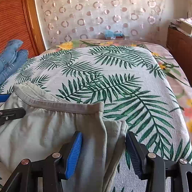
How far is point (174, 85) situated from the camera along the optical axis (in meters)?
0.56

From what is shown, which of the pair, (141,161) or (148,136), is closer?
(141,161)

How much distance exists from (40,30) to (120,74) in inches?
91.99

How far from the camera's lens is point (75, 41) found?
1269 mm

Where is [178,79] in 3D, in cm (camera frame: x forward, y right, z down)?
(59.8, 54.8, -12.4)

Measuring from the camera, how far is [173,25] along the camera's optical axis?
124.1cm

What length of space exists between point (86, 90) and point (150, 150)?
142mm

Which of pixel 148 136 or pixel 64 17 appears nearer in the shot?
pixel 148 136

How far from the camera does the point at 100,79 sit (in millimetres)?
218

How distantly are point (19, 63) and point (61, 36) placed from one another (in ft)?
6.16

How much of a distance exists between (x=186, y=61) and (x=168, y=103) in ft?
4.91

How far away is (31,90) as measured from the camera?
0.603ft

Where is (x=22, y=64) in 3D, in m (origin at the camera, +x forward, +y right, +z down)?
(0.385, -0.311, -0.140)

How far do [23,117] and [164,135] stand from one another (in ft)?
0.70

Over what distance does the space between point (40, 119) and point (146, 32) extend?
2.04 m

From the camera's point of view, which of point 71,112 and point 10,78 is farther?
point 10,78

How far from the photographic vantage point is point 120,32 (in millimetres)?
1701

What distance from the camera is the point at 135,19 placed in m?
1.47

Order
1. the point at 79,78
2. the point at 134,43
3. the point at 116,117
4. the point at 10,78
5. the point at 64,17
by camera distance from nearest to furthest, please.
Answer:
the point at 116,117, the point at 79,78, the point at 10,78, the point at 134,43, the point at 64,17

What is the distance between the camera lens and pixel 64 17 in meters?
1.62

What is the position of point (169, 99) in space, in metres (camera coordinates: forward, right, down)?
(0.160, 0.124, 0.004)

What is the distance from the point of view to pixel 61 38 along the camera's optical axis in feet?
6.32

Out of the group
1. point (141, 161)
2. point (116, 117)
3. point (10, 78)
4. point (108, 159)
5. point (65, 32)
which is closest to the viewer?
point (141, 161)
